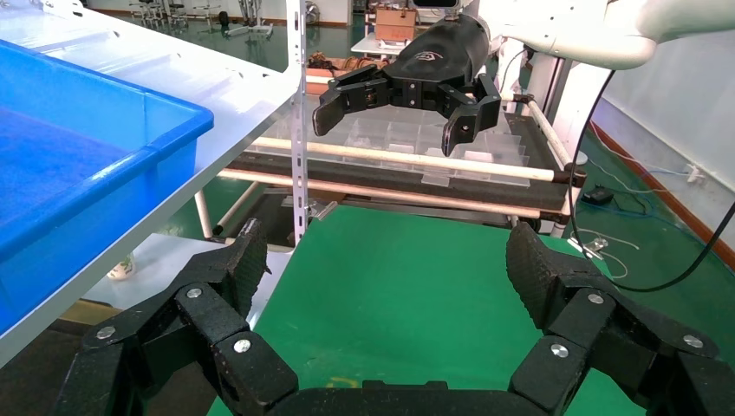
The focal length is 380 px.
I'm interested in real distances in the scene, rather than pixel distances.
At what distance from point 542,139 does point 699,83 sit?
1.95m

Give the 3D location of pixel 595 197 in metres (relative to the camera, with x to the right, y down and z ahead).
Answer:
(1.437, -0.098, 2.378)

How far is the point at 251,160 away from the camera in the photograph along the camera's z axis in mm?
1061

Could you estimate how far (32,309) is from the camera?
219mm

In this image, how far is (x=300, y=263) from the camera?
0.66 m

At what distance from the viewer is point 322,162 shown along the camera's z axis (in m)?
1.07

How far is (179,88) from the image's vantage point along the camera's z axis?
1.750 feet

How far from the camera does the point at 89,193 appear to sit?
0.777 ft

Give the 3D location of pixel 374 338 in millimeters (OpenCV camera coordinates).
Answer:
(8, 181, 542)

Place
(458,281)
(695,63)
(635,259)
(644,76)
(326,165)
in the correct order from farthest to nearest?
(644,76), (695,63), (635,259), (326,165), (458,281)

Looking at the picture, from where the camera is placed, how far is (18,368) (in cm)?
56.9

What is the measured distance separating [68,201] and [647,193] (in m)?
3.10

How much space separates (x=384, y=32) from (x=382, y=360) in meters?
3.12

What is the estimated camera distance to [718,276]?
76.63 inches

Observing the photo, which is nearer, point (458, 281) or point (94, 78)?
point (94, 78)

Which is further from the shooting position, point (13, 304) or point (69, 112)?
point (69, 112)

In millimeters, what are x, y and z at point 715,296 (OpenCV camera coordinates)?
(1688, 410, 1820)

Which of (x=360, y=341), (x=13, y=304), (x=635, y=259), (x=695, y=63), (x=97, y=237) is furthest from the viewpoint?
(x=695, y=63)

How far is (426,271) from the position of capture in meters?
0.67

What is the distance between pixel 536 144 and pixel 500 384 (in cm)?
88.7

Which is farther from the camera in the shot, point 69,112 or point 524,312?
point 524,312

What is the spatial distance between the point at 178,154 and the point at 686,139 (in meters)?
3.01

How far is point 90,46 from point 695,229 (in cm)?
286.9
